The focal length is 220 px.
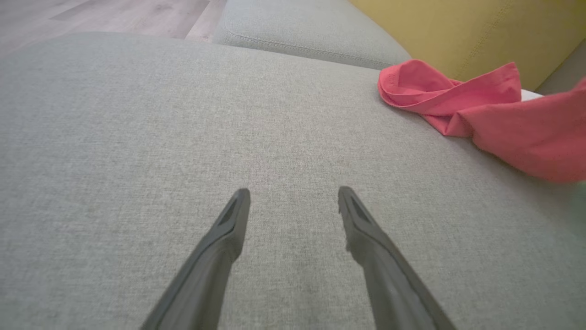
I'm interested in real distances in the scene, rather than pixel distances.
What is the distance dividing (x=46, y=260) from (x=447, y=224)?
0.854 ft

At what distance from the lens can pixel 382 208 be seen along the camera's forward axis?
17.1 centimetres

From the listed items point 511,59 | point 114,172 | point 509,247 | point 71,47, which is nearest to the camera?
point 114,172

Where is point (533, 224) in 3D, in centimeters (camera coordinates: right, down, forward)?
(21.9, 4.5, 19.4)

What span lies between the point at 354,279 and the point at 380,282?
0.077 meters

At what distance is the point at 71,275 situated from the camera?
10.9cm

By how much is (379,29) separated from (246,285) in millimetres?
903

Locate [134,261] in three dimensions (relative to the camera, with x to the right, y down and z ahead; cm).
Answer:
(-8.6, 4.7, 11.9)

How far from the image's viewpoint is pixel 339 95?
270 millimetres

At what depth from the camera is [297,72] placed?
299 mm

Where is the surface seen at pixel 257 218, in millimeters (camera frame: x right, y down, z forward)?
(-24, 29, 146)

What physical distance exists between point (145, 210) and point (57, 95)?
6.34 inches

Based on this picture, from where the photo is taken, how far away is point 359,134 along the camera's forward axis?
0.222 m

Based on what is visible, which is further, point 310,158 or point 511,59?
point 511,59

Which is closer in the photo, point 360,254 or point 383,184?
point 360,254

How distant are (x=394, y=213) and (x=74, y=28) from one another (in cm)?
170.1

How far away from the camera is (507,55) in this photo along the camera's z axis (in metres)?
0.515

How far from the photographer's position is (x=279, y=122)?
21.2cm

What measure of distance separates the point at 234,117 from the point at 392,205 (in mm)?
155

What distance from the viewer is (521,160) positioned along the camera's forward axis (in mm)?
216

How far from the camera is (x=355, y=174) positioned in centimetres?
18.7

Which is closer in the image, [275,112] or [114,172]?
[114,172]

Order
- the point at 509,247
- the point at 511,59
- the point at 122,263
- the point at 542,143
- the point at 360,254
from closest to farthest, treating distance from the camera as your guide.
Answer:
the point at 360,254 → the point at 122,263 → the point at 509,247 → the point at 542,143 → the point at 511,59
